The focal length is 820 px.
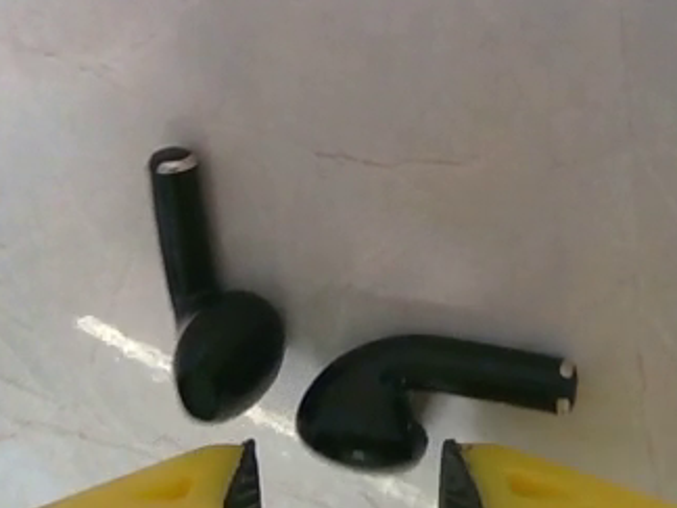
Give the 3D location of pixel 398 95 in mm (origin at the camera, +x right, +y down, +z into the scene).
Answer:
(6, -17, 85)

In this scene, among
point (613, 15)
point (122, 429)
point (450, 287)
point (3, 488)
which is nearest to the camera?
point (613, 15)

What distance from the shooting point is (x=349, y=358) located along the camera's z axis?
0.324 feet

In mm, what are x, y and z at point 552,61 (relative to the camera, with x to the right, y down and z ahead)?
(21, -18, 77)

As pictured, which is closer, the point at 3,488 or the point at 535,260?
the point at 535,260

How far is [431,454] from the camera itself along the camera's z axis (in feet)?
0.347

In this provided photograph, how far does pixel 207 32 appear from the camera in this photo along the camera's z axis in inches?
3.58

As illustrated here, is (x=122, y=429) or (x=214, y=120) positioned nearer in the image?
(x=214, y=120)

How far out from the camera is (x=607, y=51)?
7.5cm

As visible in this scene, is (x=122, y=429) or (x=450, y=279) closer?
(x=450, y=279)

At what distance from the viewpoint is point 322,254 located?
98 mm

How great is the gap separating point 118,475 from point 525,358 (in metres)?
0.074

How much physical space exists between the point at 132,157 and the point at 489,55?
4.8cm

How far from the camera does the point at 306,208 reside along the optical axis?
0.316 ft

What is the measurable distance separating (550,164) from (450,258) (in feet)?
0.053

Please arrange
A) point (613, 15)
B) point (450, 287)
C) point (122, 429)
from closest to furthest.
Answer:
point (613, 15)
point (450, 287)
point (122, 429)

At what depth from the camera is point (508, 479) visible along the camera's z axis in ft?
0.267

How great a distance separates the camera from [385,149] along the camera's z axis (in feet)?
0.291

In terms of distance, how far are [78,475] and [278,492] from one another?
1.54 inches

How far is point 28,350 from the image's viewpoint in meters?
0.130

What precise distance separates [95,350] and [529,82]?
3.03 inches

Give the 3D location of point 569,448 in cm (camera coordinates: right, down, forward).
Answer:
(2.7, 2.2, 9.7)
